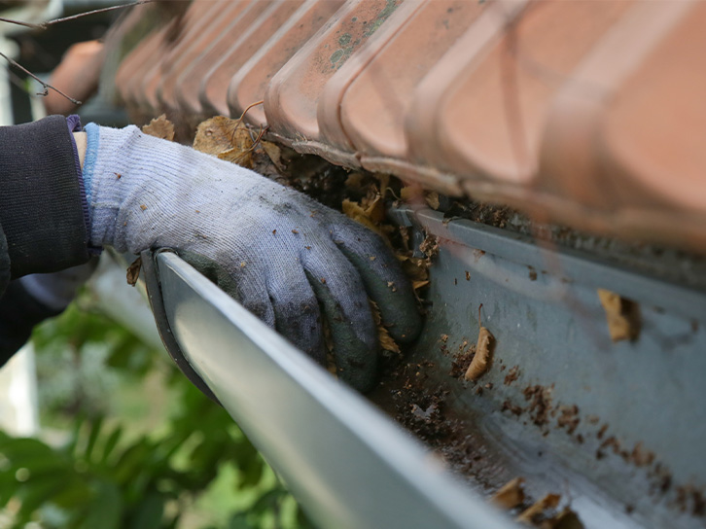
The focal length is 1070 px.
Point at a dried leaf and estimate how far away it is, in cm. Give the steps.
Position in the image: (226, 140)
Edge pixels: (196, 127), (251, 152)
Size in the image = √((251 − 196)² + (152 − 127)²) = 60 px
True size ≈ 3.4 cm
Distance from the camera = focal length × true size / size in the image = 1070 × 3.4 / 60 = 60.6 cm
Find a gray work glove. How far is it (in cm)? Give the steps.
Position in the image: (250, 243)
Edge pixels: (86, 151), (414, 335)
Size in the image = √((414 − 86)² + (335 − 151)²) = 376 px
True size ≈ 18.9 cm
Distance from the camera = focal length × true size / size in the image = 1070 × 18.9 / 376 = 53.8 cm
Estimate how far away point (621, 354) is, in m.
0.39
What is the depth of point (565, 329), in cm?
41.1
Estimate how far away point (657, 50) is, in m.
0.33
